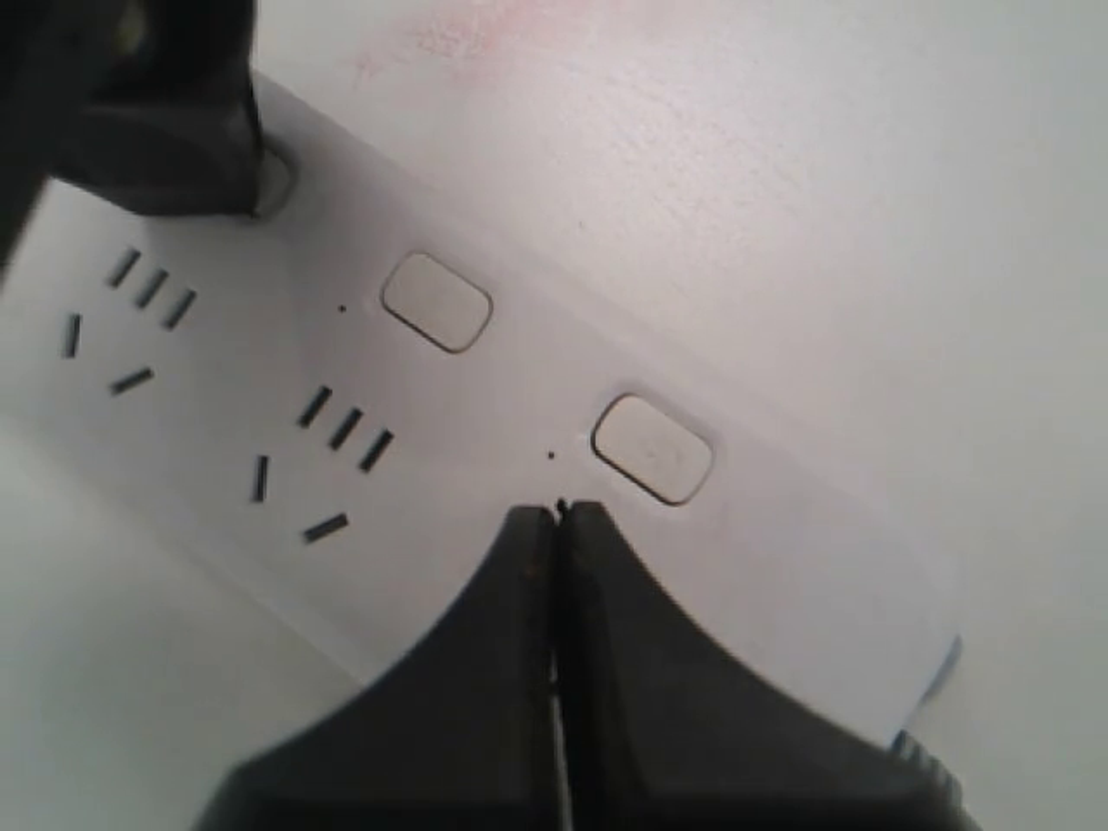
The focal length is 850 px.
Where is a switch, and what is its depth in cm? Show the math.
Position in the image: (651, 449)
Edge pixels: (603, 414), (701, 484)
Span in pixels = √((701 − 603)² + (484 − 414)²) = 120 px
Actual span ≈ 2.1 cm
Depth = focal length × actual span ÷ span in pixels = 850 × 2.1 ÷ 120 = 14.9 cm
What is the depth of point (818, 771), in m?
0.056
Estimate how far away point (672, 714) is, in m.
0.066
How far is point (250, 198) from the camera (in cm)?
15.6
